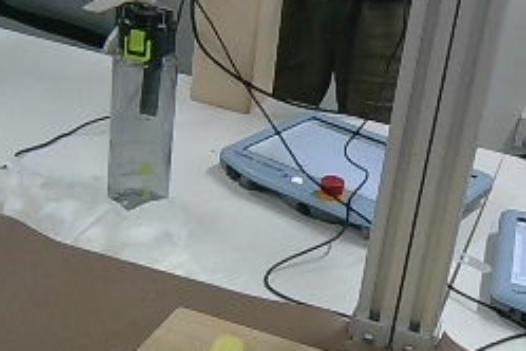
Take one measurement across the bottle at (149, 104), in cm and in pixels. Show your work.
Actual span ≈ 6.6 cm
Edges: (114, 104), (175, 105)
Span in the image = √((175 - 114)² + (105 - 104)²) = 61 px
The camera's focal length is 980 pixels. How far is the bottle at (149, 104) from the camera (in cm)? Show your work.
Distance = focal length × actual span / span in the image = 980 × 6.6 / 61 = 106.0 cm
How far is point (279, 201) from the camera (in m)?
1.19
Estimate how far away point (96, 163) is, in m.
1.21
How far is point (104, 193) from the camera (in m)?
1.00
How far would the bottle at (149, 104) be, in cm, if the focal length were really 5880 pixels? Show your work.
Distance = focal length × actual span / span in the image = 5880 × 6.6 / 61 = 636.2 cm
